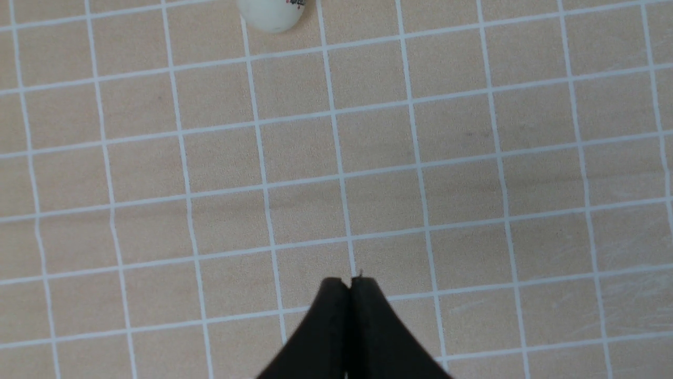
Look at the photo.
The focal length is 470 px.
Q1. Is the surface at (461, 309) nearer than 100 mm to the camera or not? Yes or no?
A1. no

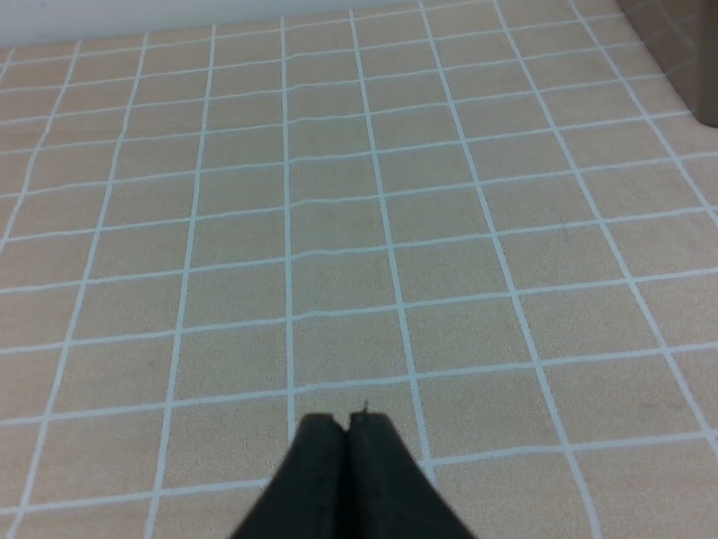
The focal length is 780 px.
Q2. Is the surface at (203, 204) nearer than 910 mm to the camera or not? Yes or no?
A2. yes

